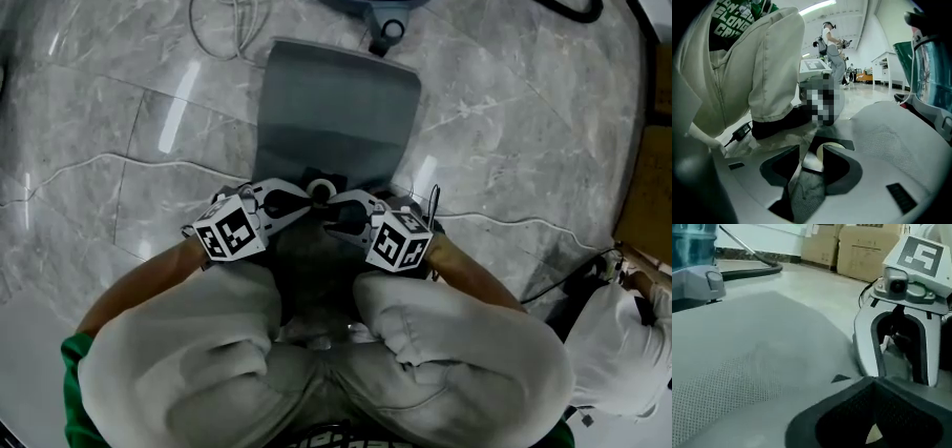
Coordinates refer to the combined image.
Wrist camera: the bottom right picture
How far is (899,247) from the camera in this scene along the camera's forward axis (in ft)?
0.48

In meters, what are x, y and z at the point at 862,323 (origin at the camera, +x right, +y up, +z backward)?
(0.055, 0.013, -0.164)

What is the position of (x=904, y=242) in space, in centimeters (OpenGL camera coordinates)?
(10.9, 11.6, -14.5)

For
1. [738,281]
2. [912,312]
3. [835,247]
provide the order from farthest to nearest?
[835,247], [738,281], [912,312]

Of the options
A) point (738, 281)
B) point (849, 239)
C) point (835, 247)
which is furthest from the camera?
point (835, 247)

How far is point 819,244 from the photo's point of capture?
1.39 meters

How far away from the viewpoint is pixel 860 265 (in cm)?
115.6

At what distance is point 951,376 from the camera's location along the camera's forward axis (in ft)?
0.65

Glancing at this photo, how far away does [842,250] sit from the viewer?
1231 millimetres

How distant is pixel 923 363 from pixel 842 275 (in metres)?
1.34

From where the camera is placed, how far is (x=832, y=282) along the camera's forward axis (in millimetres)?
899

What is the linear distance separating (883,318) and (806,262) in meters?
1.63

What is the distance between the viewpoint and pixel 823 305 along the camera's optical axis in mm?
496

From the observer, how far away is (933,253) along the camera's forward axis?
0.13 metres

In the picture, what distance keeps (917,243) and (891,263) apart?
4.8cm

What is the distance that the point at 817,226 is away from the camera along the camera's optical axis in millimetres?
1340

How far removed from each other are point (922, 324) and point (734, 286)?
0.62m

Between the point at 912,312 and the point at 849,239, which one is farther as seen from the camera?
the point at 849,239

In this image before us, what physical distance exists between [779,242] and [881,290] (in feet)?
5.25

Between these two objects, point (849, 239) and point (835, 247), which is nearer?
point (849, 239)

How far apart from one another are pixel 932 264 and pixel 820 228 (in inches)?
60.35

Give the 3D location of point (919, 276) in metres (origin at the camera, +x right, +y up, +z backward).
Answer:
(0.117, 0.065, -0.134)
